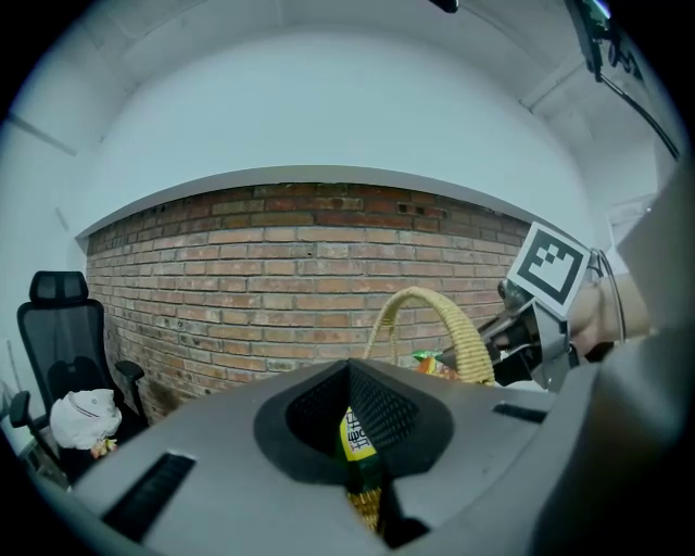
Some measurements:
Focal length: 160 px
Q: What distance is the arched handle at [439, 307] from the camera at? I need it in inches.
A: 3.9 inches
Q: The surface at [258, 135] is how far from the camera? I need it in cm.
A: 39.5 centimetres
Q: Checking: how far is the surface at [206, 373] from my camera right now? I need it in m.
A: 0.501 metres
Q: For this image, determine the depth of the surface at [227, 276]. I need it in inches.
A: 20.6 inches
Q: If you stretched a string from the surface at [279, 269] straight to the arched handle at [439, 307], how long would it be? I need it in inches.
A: 20.8 inches
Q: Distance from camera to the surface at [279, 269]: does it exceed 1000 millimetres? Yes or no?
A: No
